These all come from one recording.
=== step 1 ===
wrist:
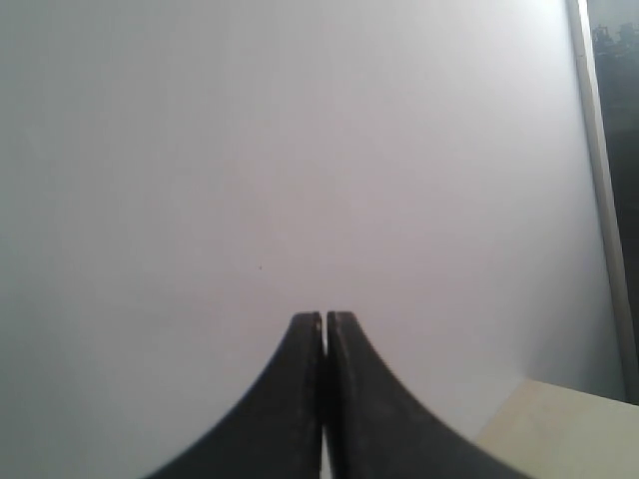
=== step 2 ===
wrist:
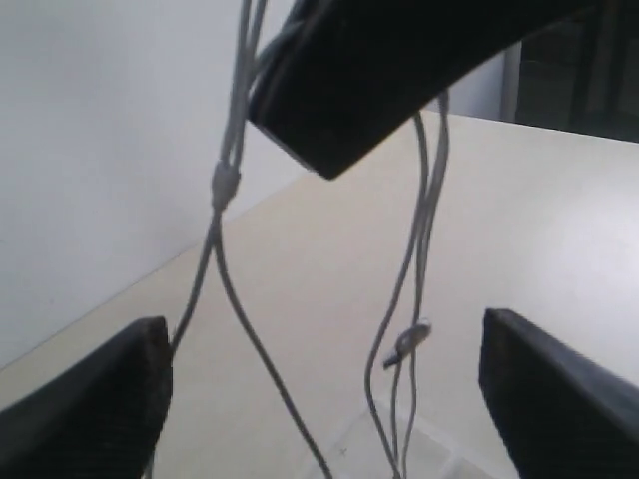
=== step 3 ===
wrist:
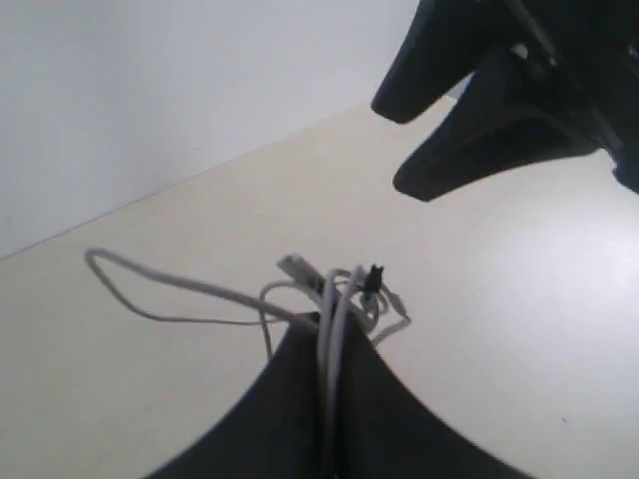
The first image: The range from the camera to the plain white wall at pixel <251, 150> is 66.3 centimeters.
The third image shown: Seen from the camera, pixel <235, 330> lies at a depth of 49.1 centimeters.
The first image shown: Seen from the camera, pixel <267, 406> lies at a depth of 7.7 centimeters.
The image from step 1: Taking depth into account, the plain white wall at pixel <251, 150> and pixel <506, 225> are 66.6 centimeters apart.
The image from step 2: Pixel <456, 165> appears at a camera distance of 83.6 centimeters.
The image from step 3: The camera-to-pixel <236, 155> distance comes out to 75.2 centimeters.
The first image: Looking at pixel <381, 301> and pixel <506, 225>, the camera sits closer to pixel <381, 301>.
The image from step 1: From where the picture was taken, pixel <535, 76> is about 118.6 centimeters away.
